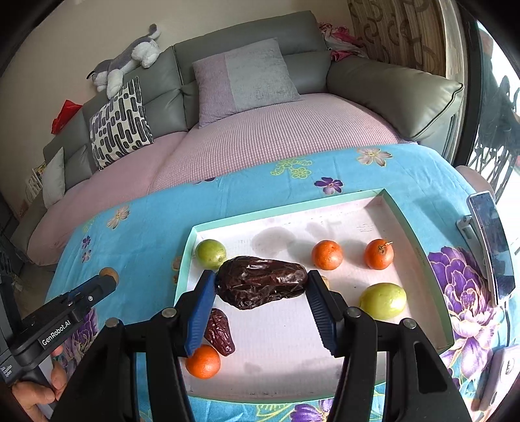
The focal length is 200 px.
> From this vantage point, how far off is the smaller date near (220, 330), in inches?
7.1in
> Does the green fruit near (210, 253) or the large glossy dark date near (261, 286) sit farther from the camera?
the green fruit
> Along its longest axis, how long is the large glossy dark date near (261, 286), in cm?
5.0cm
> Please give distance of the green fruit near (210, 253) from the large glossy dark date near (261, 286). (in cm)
15.0cm
